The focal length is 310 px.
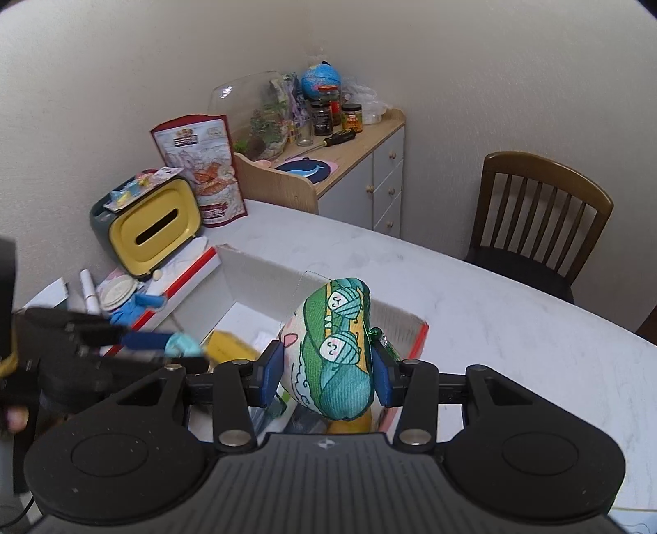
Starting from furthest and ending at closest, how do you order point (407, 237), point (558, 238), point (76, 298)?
point (407, 237)
point (558, 238)
point (76, 298)

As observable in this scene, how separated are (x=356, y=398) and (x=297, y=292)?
0.808 feet

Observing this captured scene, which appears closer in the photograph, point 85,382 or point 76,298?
point 85,382

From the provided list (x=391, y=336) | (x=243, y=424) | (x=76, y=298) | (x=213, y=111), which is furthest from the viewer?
(x=213, y=111)

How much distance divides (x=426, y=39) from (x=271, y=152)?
62.2cm

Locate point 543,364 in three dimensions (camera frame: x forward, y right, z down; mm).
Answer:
(323, 294, 122)

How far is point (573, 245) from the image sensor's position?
2.557 feet

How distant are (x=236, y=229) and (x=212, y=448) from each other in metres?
0.57

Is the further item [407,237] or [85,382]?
[407,237]

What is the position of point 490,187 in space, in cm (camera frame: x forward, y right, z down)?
(82.4, 51.2, -26.9)

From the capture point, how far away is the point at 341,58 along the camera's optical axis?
89.7 centimetres

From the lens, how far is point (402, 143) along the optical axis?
986mm

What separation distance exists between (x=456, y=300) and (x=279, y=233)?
1.096ft

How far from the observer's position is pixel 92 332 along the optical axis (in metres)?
0.18

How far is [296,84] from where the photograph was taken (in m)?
0.87

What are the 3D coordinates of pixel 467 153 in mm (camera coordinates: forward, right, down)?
(916, 490, -416)

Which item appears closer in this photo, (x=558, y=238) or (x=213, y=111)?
(x=213, y=111)

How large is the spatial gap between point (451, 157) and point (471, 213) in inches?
9.08

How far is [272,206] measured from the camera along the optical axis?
638 millimetres

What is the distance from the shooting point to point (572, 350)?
0.33 metres

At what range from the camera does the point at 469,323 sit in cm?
38.9

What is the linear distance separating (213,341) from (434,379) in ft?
1.01

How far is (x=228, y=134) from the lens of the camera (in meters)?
0.48
